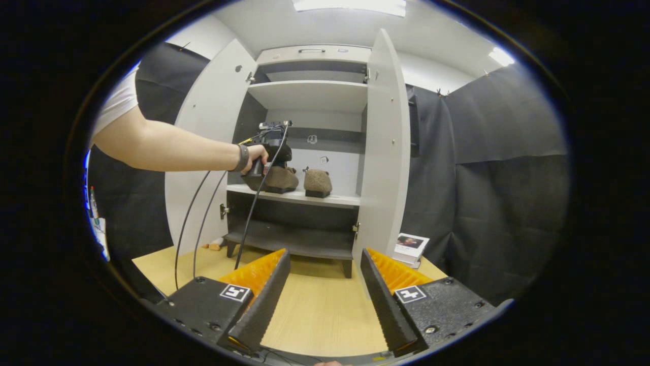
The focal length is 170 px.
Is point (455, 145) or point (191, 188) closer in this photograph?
point (191, 188)

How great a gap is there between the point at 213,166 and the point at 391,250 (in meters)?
0.334

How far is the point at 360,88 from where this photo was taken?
18.46 inches

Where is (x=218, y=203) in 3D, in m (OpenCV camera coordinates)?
(-0.355, 0.060, 0.451)

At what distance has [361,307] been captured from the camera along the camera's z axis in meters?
0.321

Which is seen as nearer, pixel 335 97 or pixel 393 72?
pixel 393 72

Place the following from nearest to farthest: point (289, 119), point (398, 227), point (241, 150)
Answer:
point (398, 227) → point (241, 150) → point (289, 119)

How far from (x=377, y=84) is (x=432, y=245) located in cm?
125.6

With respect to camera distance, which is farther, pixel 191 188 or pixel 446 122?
pixel 446 122

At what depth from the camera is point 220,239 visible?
22.12 inches

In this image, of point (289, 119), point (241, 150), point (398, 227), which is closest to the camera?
point (398, 227)

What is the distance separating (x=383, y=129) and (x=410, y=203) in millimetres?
891

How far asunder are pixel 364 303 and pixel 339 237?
320 millimetres

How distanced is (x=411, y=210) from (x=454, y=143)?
0.674 meters

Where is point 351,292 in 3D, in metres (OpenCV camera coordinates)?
(0.078, 0.369, 0.398)

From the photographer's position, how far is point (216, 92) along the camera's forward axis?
31.6 centimetres

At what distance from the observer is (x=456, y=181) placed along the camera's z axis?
34.95 inches

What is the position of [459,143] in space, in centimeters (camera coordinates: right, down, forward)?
(95.8, -35.3, 82.4)

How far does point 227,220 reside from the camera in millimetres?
503

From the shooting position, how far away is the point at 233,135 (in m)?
0.496

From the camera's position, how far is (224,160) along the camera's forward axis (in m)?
0.250

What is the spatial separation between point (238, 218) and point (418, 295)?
678 millimetres

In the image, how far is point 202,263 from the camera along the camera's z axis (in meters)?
0.405
